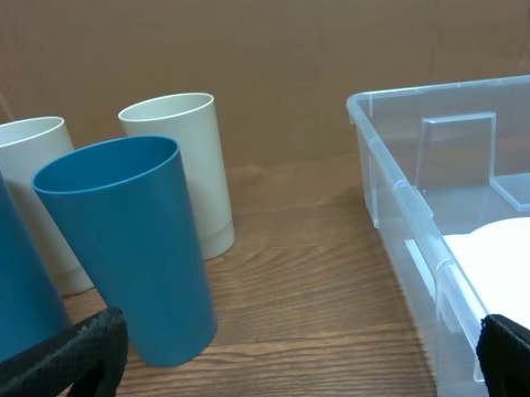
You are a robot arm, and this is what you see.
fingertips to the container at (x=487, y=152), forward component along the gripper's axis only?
36.4cm
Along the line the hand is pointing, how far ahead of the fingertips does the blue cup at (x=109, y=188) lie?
11.1cm
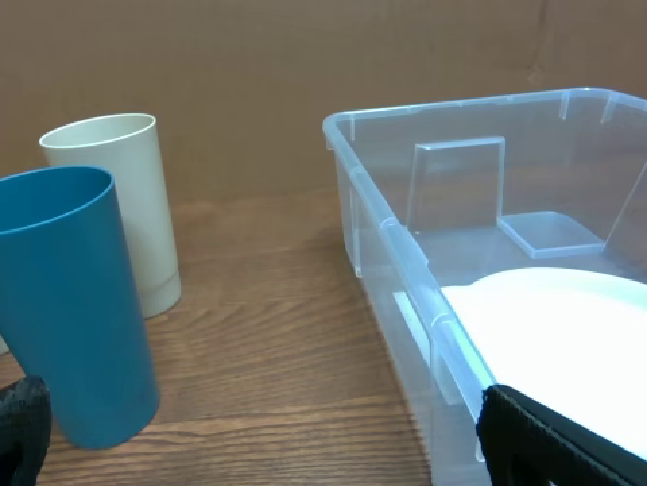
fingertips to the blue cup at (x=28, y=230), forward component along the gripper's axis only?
11.1cm
